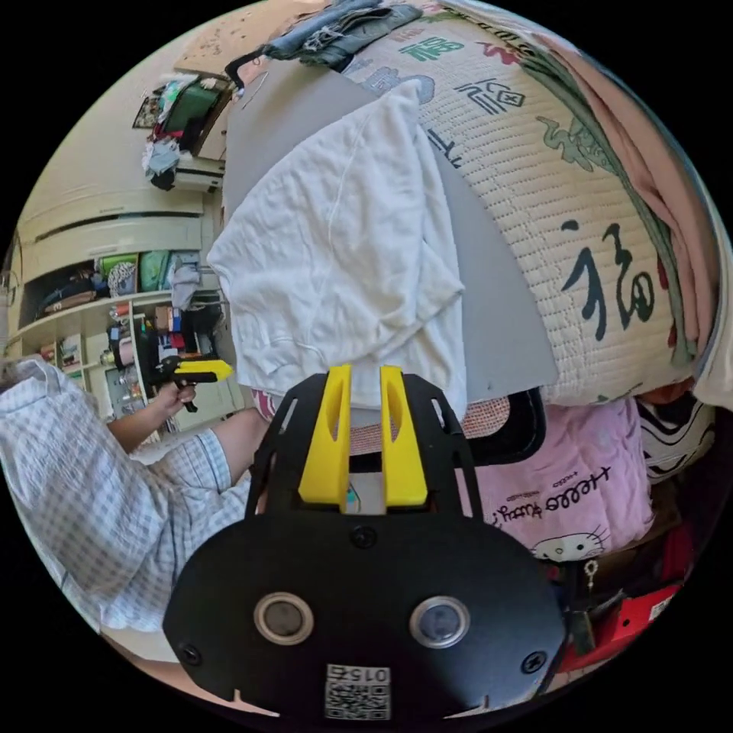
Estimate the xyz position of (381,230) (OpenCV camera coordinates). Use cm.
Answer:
(1.5, -14.6, 19.2)

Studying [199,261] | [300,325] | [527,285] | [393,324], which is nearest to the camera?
[527,285]

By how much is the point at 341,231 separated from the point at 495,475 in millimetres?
618

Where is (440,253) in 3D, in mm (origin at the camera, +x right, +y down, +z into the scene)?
(68, -110, 173)

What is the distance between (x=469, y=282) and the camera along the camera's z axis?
0.17 meters

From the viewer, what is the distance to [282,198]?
248 millimetres

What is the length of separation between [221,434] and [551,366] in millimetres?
630

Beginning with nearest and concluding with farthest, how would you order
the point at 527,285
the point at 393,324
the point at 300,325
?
the point at 527,285
the point at 393,324
the point at 300,325

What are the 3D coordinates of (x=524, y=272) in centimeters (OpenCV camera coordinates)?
(13.5, -8.7, 14.2)

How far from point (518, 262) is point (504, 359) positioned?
0.286ft

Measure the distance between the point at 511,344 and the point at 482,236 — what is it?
3.96 inches

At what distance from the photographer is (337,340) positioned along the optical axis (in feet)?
0.84

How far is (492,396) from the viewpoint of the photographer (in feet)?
0.60

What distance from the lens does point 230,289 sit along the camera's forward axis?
374 mm

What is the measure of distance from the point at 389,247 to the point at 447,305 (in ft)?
0.27

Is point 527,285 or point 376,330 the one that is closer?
point 527,285

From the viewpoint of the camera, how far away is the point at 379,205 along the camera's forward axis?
0.18 meters

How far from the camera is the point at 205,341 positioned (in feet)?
6.65

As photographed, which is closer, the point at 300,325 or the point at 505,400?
the point at 505,400

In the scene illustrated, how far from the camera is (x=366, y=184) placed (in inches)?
7.19

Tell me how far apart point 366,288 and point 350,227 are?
0.07 metres

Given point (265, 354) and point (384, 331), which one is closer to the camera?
point (384, 331)

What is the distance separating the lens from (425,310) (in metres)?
0.19
